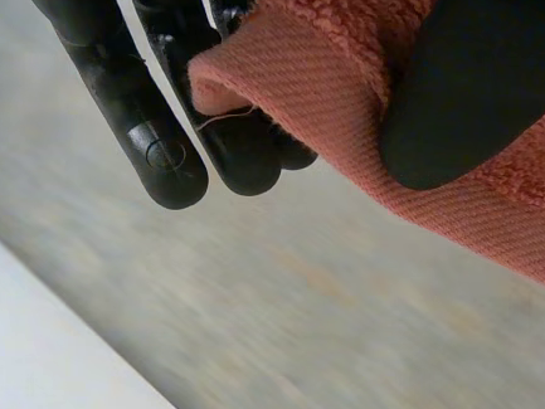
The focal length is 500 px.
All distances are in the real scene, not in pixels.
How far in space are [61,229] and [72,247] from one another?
1.50 inches

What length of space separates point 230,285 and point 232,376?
0.106m

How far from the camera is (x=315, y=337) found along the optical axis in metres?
0.542

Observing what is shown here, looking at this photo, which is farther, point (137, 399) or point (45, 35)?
point (45, 35)

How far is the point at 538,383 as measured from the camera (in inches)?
17.26

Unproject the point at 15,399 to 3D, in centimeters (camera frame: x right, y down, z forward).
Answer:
(-30.3, 23.1, 60.7)

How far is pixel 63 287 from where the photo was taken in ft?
2.380

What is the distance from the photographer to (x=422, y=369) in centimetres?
48.6

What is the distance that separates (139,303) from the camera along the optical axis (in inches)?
25.92

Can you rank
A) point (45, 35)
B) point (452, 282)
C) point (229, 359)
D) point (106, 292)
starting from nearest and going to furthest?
point (452, 282)
point (229, 359)
point (106, 292)
point (45, 35)

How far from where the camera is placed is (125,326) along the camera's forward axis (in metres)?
0.662

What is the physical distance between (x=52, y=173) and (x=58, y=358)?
0.286 meters

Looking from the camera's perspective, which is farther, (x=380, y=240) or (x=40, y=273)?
(x=40, y=273)

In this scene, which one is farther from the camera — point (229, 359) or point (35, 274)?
point (35, 274)

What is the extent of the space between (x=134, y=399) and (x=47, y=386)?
0.107 meters

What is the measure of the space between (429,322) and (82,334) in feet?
1.515

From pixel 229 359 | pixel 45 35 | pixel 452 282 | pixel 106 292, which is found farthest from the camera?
pixel 45 35

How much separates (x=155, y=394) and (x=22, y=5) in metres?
0.731

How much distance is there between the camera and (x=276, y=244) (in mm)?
586

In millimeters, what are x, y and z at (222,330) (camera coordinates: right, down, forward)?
(-59, 150, 595)

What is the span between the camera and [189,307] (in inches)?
24.50

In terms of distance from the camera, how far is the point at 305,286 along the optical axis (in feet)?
1.836

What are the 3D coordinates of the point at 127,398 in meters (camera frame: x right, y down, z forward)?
(-0.175, 0.236, 0.614)
